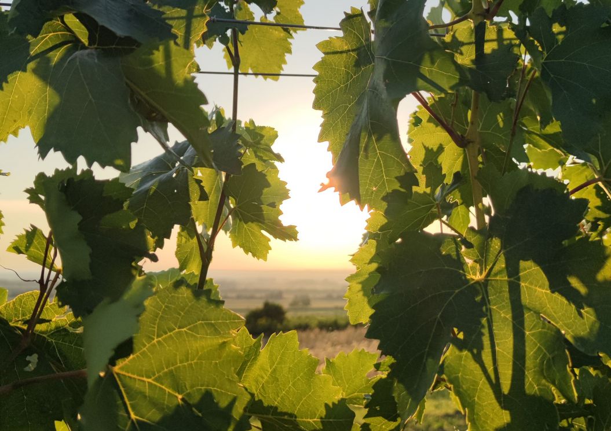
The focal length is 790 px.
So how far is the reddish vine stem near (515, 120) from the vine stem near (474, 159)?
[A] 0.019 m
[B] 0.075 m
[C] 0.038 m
[C]
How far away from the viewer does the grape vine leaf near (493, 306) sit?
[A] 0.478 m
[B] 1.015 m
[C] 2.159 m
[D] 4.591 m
[A]
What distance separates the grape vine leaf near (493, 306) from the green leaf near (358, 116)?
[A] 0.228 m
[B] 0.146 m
[B]
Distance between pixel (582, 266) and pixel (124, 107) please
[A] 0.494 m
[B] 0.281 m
[B]
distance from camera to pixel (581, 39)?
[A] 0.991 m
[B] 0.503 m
[B]
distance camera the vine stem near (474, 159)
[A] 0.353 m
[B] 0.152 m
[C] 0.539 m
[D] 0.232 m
[C]
